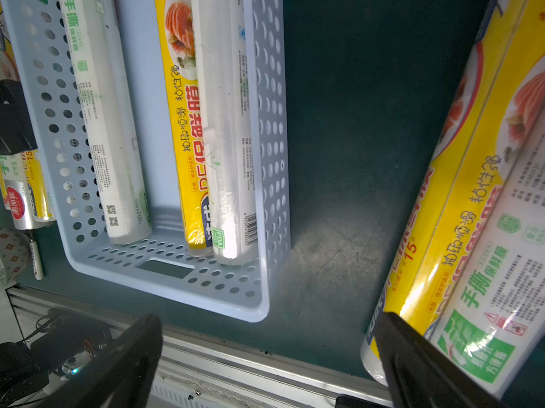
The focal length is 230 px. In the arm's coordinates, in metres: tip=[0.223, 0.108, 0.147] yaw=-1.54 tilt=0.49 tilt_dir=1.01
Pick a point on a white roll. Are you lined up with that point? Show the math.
White roll: at (90, 19)
Spot straight below the gripper: (326, 229)
Error right in the image ≈ -0.227 m
Error up in the image ≈ 0.187 m
Image right, in the arm's axes = (cos(yaw), sin(yaw)) = (cos(-1.54), sin(-1.54)) = (0.031, -1.000)
Image up, in the arm's axes = (-sin(yaw), cos(yaw)) = (1.000, 0.031)
Move = error right · image right + error up · image up = -0.227 · (0.031, -1.000) + 0.187 · (1.000, 0.031) = (0.180, 0.233) m
Goal = tip + move = (0.223, 0.108) + (0.180, 0.233) = (0.403, 0.341) m
Length of the move = √(0.180² + 0.233²) = 0.294 m
Lined up (within 0.02 m)? 0.294 ≥ 0.02, so no
